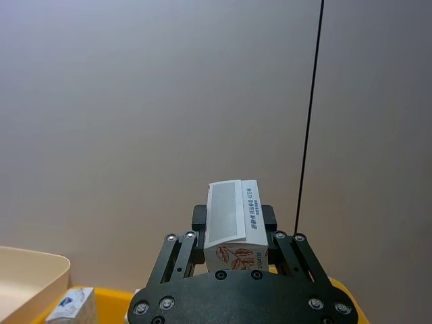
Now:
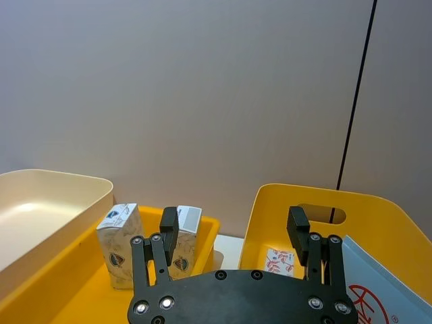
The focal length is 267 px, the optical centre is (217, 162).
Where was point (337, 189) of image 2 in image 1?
hidden
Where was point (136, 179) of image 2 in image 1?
[96, 257]
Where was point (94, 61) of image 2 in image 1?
[67, 143]
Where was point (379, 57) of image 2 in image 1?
[316, 155]
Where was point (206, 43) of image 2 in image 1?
[172, 135]
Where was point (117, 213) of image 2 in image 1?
[70, 300]
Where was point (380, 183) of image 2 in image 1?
[328, 263]
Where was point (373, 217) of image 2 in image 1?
hidden
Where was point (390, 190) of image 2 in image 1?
[337, 269]
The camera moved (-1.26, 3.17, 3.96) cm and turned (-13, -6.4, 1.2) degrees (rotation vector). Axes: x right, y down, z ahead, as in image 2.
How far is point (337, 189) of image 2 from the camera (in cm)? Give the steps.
Match in image 1: hidden, so can't triangulate
Depth by eye ~ 41.9 cm
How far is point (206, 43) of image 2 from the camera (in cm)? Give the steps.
Match in image 1: (172, 135)
Lens distortion: small
Without the rotation = (172, 135) rotated by (13, 6.4, -1.2) degrees = (200, 73)
Parallax in y = 73 - 43 = 30 px
Pixels from centre = 73 - 162 = -89 px
Depth = (focal length * move down - pixels from centre * move ahead) / parallax = (267 * 3.17 - (-89) * 3.96) / 30 = (846.39 - (-352.44)) / 30 = 1198.83 / 30 = 40.0 cm
